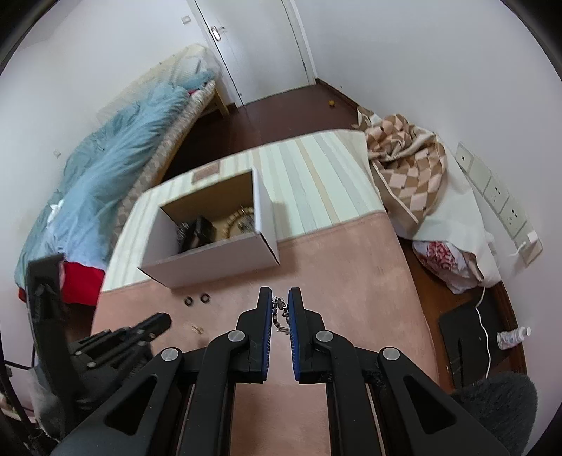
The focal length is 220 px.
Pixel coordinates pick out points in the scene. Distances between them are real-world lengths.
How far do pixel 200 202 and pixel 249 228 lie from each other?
0.089m

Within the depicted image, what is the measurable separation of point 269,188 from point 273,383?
29.4cm

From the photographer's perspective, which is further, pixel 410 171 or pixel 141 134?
pixel 141 134

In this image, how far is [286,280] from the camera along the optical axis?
0.846 feet

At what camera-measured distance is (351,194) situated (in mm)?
306

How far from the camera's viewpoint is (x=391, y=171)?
629 mm

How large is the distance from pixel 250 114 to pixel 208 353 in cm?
215.5

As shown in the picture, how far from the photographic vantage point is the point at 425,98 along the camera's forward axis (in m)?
0.547

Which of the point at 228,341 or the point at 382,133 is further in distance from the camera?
the point at 382,133

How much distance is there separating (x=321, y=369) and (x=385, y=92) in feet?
3.991

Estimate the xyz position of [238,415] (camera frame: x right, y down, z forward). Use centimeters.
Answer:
(-4.4, 19.1, 17.5)

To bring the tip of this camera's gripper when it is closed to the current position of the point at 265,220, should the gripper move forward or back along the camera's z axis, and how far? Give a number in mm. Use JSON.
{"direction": "forward", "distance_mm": 124}

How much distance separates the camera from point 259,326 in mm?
84

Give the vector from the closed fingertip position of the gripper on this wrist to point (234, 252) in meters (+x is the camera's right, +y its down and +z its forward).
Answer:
(-0.052, -0.022, 0.110)

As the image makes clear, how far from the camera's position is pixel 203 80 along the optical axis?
1.422 metres

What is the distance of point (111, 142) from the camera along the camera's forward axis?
1.273m

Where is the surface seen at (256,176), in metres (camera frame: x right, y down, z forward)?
(-0.030, -0.082, 0.275)

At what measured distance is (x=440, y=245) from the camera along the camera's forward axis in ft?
1.506

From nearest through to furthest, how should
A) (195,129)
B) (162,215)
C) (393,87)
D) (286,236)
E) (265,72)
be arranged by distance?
1. (286,236)
2. (162,215)
3. (393,87)
4. (265,72)
5. (195,129)

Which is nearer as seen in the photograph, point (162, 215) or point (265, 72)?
point (162, 215)

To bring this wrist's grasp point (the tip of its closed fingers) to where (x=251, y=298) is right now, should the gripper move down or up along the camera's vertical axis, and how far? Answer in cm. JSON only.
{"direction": "down", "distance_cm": 3.6}

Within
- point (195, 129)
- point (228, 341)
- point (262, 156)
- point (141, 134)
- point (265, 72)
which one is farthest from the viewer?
point (195, 129)

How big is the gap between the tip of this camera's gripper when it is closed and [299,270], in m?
0.133

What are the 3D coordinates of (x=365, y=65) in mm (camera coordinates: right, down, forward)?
(479, -966, 844)

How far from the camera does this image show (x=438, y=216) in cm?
52.9

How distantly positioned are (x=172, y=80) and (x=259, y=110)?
98.8 centimetres

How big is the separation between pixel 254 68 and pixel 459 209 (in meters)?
2.262
